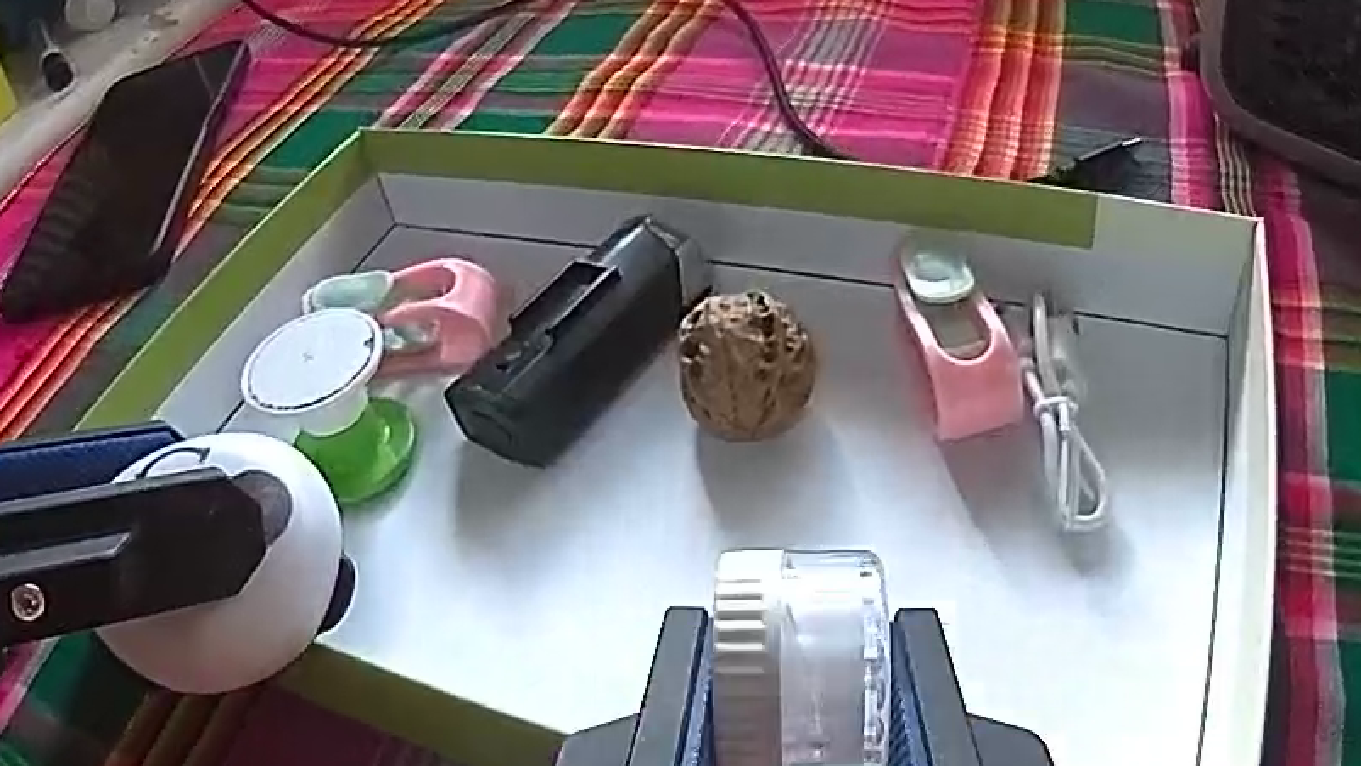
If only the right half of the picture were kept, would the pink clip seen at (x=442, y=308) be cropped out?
yes
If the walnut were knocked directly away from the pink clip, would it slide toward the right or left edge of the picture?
right
